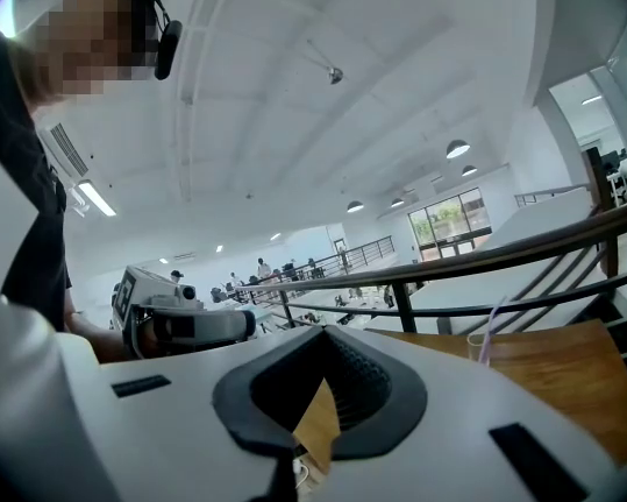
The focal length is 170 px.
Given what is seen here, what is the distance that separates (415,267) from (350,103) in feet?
11.68

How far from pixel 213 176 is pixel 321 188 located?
345.1 centimetres

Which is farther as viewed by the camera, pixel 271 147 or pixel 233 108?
pixel 271 147

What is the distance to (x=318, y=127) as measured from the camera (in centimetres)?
327.3

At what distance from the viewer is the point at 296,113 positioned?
2.74m

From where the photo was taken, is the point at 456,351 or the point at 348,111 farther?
the point at 348,111

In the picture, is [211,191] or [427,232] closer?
[211,191]

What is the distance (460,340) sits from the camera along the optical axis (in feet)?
1.71

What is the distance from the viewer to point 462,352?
46.0 centimetres

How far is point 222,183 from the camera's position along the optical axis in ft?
13.85

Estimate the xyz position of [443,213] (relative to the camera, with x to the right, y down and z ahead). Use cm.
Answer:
(513.0, -143.2, 582.5)

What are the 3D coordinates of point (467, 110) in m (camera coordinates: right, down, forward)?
(3.869, -3.553, 2.735)

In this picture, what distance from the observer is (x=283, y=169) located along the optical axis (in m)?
4.57

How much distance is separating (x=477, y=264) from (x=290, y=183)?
5.61 meters

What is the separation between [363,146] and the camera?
166.78 inches

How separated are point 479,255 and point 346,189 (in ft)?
19.85

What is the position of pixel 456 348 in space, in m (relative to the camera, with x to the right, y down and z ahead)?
(0.522, 0.372, 0.492)

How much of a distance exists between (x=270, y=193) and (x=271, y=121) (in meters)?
2.77

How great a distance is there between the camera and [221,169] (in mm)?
3650

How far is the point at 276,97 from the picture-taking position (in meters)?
2.24

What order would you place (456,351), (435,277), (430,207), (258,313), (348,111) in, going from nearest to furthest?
(456,351) < (435,277) < (258,313) < (348,111) < (430,207)

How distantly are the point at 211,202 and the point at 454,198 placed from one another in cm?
867.5

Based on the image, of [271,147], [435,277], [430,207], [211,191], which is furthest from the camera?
[430,207]
